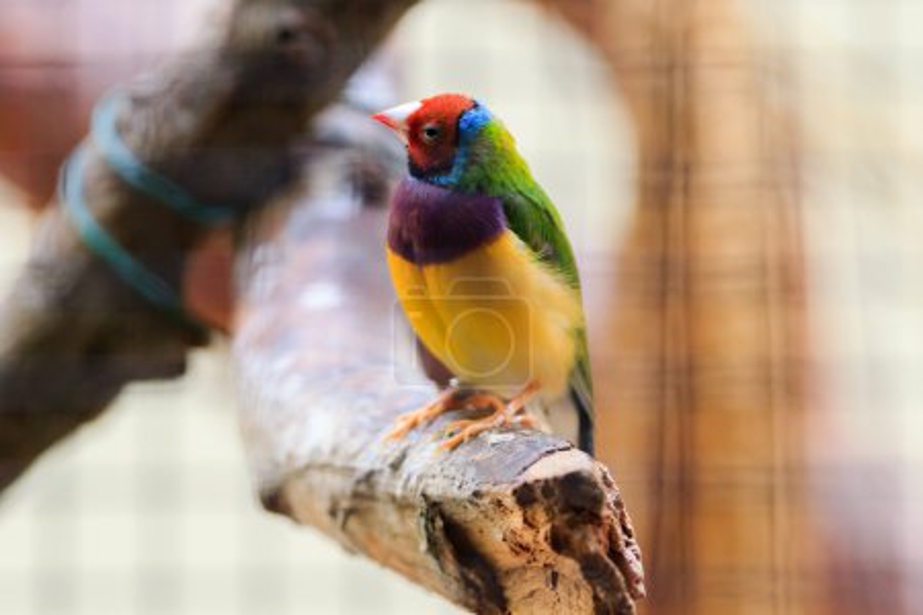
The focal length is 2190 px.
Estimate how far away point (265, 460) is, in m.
0.67
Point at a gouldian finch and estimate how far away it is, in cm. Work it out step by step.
Location: (485, 275)
Edge pixels: (431, 99), (530, 423)
Size in the image = √((530 - 431)² + (423 - 99)²) = 339 px
True size ≈ 9.0 cm
Distance = focal length · true size / size in the image = 2190 · 9.0 / 339 = 58.1 cm
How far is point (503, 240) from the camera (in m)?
0.58
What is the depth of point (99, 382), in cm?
79.6
